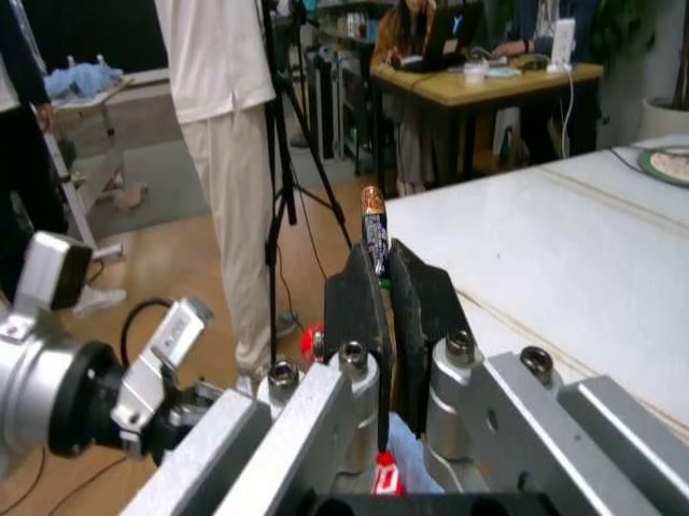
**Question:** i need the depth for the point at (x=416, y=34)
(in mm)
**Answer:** 2202 mm

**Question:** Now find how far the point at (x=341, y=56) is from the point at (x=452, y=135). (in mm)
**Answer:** 2035 mm

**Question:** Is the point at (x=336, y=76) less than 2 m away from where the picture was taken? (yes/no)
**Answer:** No

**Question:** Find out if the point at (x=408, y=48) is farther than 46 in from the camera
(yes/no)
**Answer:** Yes

